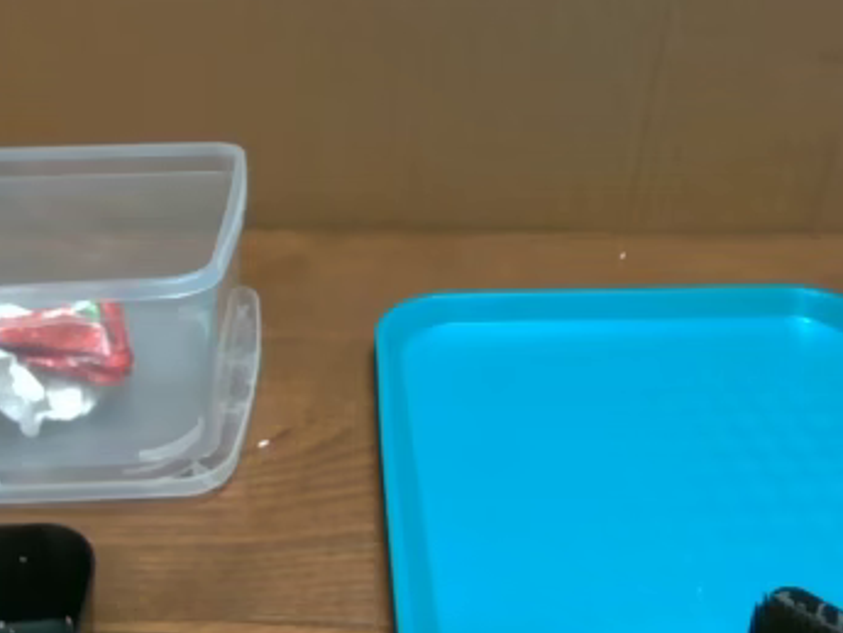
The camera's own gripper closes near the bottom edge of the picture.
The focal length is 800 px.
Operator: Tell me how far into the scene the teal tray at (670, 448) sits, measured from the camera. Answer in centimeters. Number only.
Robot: 38.3
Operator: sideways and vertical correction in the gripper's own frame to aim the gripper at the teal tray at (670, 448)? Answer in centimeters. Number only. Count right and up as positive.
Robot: (+14.2, -14.4)
